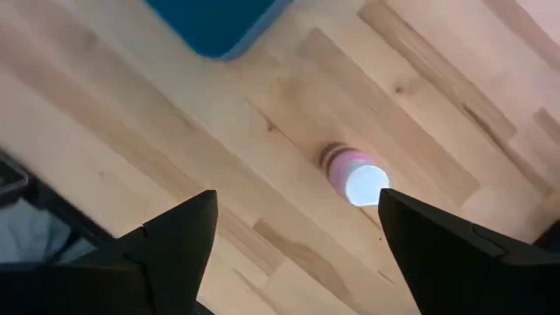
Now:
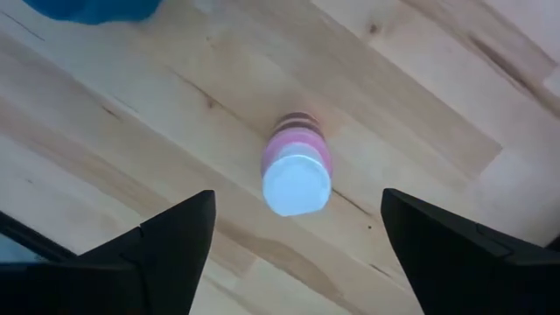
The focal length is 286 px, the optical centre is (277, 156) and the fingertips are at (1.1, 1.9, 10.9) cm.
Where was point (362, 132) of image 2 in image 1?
[384, 163]
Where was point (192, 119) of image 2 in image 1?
[254, 138]
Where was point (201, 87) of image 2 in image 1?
[267, 114]
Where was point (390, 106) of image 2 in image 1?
[405, 146]
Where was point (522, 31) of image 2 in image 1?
[497, 106]
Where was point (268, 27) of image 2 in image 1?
[325, 78]
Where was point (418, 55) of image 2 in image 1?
[428, 113]
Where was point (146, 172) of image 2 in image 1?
[205, 175]
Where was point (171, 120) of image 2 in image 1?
[236, 136]
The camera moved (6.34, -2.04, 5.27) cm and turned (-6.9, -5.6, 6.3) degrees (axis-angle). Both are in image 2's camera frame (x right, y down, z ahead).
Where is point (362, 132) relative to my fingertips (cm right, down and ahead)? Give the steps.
Same point in image 1: (384, 163)
Lens distortion: small
Without the rotation = (384, 163) rotated by (6.9, 5.6, -6.3) degrees = (416, 114)
Shift in x = 416 - 362 = 54 px
Pixels from centre = 416 - 277 = 139 px
Depth = (focal length * move right - pixels from centre * move ahead) / shift = (286 * 6.34 - 139 * 5.27) / 54 = (1813.24 - 732.53) / 54 = 1080.71 / 54 = 20.0 cm
Right of the camera = (x - centre x) * depth / focal length = (362 - 277) * 20.0 / 286 = 5.9 cm
Down from the camera = (y - centre y) * depth / focal length = (132 - 156) * 20.0 / 286 = -1.7 cm
Offset = (right, down, depth) - fingertips = (5.9, -1.7, 20.0) - (1.1, 1.9, 10.9) = (4.8, -3.6, 9.1) cm
Is that point where the fingertips would close? no
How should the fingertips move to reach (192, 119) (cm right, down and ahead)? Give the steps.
Same point in image 1: (254, 138)
Lens distortion: small
Without the rotation = (254, 138) rotated by (6.9, 5.6, -6.3) degrees = (278, 104)
Shift in x = 278 - 192 = 86 px
Pixels from centre = 278 - 277 = 1 px
Depth = (focal length * move right - pixels from centre * move ahead) / shift = (286 * 6.34 - 1 * 5.27) / 86 = (1813.24 - 5.27) / 86 = 1807.97 / 86 = 21.0 cm
Right of the camera = (x - centre x) * depth / focal length = (192 - 277) * 21.0 / 286 = -6.2 cm
Down from the camera = (y - centre y) * depth / focal length = (119 - 156) * 21.0 / 286 = -2.7 cm
Offset = (right, down, depth) - fingertips = (-6.2, -2.7, 21.0) - (1.1, 1.9, 10.9) = (-7.3, -4.6, 10.1) cm
Is that point where the fingertips would close? no
